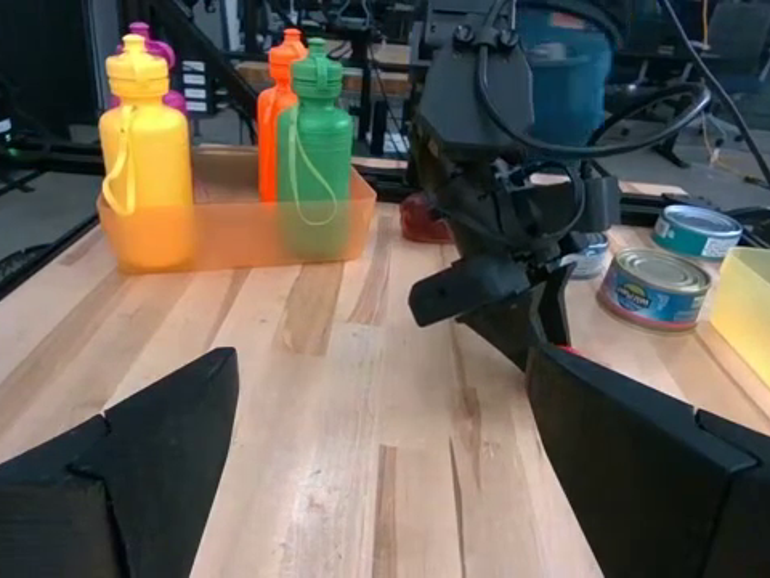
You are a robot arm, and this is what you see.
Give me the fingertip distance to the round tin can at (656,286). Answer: 16.3 in
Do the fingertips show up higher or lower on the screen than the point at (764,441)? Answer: higher
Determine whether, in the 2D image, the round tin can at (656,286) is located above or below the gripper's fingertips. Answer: above
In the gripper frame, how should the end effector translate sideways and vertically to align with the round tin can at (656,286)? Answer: 9.9 in right, 3.9 in down
